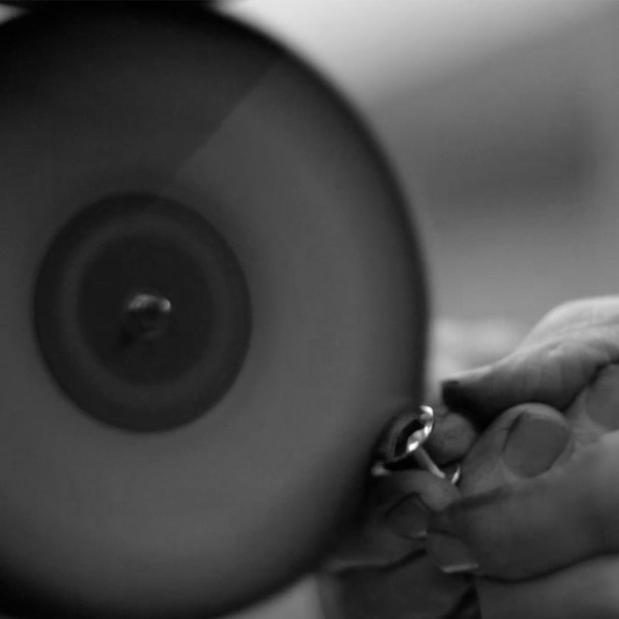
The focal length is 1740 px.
The shiny metal object located at column 411, row 446 — how wide is it in reality (centimetres)? Just the number.
1.8
From where this photo was taken, how far away is the shiny metal object located at column 411, row 446 (centimetres)? Just the number.
37.2
